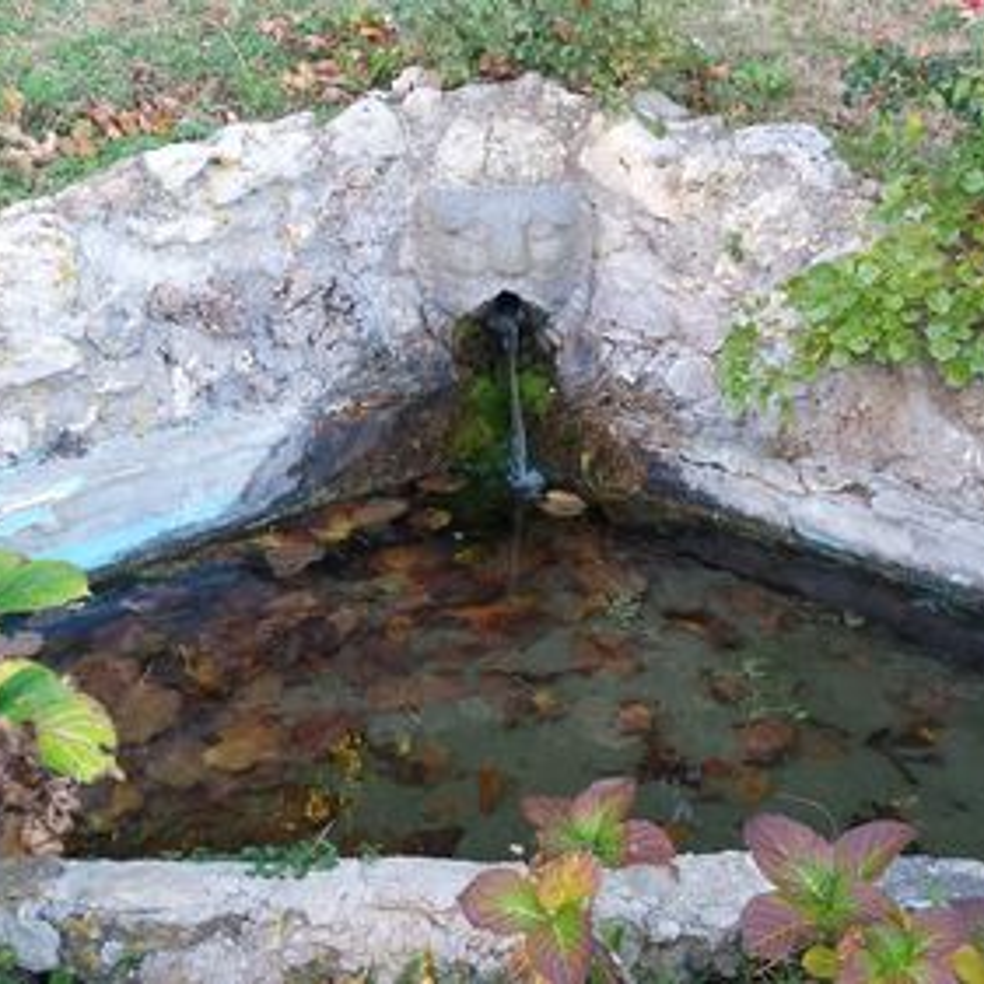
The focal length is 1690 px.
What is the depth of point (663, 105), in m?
4.89
